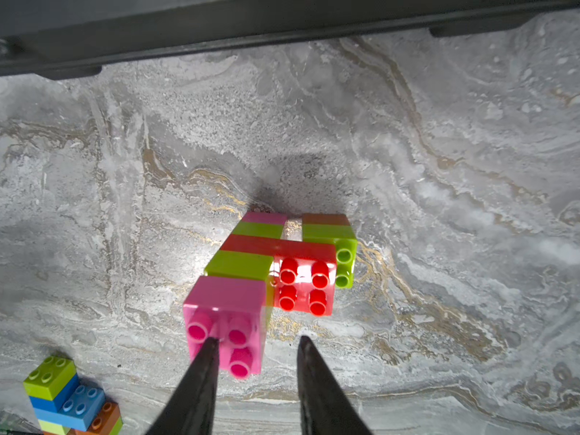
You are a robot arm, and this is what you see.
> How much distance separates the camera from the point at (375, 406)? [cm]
Roughly 24.6cm from the viewpoint.
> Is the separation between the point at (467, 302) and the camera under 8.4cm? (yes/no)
no
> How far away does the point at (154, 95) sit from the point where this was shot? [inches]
It's about 6.2in away.
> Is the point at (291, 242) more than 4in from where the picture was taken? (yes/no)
yes
